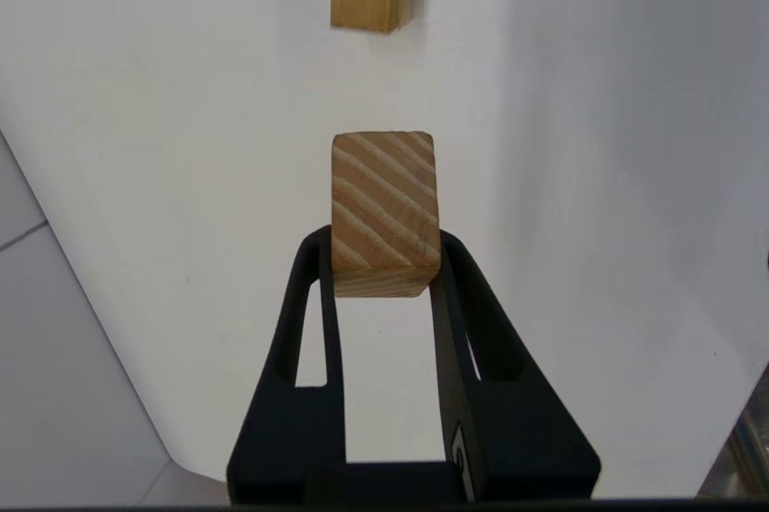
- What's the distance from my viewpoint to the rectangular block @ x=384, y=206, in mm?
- about 109 mm
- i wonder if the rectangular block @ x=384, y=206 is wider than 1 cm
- yes
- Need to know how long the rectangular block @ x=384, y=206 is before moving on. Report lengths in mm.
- about 43 mm
